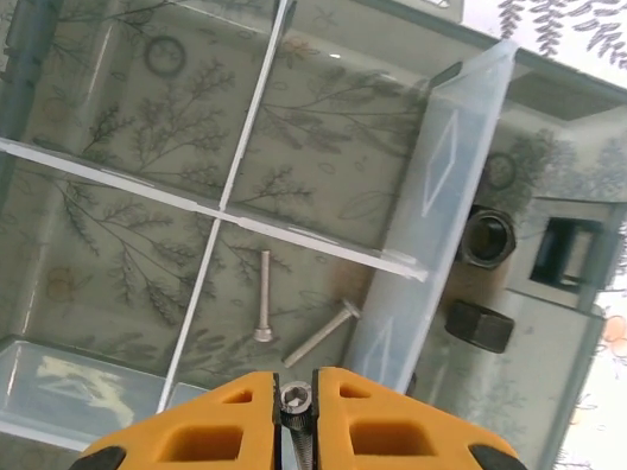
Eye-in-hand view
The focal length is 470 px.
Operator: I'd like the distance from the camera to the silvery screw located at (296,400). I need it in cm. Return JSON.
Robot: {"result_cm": 8.5}
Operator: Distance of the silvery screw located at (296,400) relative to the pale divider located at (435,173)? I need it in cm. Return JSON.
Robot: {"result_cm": 10.3}
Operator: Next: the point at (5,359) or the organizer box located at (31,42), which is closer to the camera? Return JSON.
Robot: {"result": "organizer box located at (31,42)"}
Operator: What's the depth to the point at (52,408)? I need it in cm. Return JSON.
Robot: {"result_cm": 13.7}
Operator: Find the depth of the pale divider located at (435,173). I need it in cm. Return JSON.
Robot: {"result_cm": 16.2}
